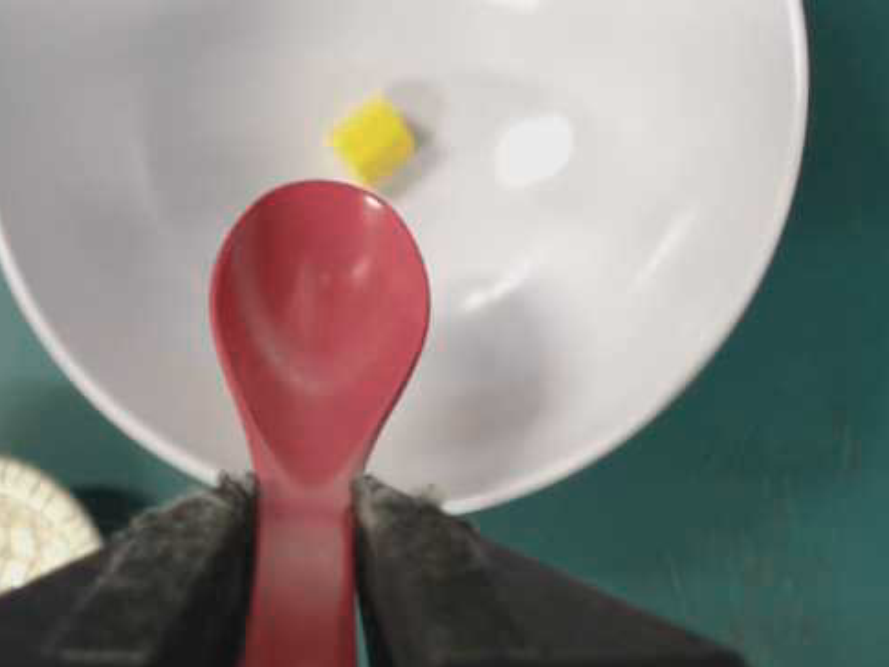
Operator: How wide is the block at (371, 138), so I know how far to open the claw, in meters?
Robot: 0.016
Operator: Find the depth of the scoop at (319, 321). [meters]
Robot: 0.184
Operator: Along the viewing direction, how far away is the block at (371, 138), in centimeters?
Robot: 25.3
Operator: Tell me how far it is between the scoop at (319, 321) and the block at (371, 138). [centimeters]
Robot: 8.4
